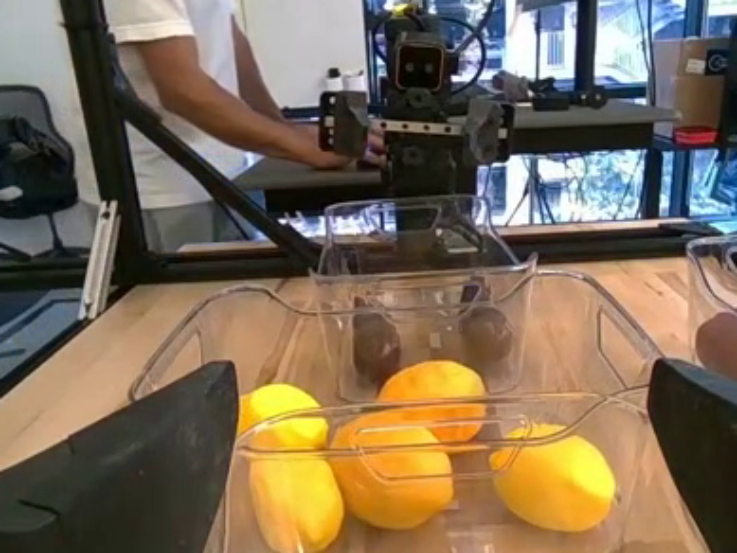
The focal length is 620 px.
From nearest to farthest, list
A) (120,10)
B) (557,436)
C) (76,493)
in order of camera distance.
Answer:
1. (76,493)
2. (557,436)
3. (120,10)

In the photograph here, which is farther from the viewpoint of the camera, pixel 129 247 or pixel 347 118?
pixel 129 247

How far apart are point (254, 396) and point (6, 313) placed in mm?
512

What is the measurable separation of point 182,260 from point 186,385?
0.779m

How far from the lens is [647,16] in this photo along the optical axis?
2876 mm

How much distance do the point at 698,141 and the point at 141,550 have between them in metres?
2.519

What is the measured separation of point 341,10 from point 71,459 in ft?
11.193

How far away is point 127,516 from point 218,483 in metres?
0.028

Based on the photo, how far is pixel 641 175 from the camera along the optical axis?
118.23 inches

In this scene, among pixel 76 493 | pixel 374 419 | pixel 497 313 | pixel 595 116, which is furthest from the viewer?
pixel 595 116

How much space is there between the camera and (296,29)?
3.220 metres

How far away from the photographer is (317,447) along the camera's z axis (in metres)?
0.337

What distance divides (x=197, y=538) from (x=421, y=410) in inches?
10.39

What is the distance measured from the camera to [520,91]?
127.9 centimetres

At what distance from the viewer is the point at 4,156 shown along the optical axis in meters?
0.871

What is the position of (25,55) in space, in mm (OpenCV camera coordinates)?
(-1746, -1125, 3217)

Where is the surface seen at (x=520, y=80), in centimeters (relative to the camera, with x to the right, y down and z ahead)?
(34.2, -44.0, 137.5)

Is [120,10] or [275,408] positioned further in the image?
[120,10]

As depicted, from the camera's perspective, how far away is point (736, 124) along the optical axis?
2168mm

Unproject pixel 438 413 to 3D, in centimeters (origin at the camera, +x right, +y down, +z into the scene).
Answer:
(4.1, 8.0, 35.6)

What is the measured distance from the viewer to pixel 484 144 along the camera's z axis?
0.559 m

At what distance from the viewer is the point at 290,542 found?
0.311m
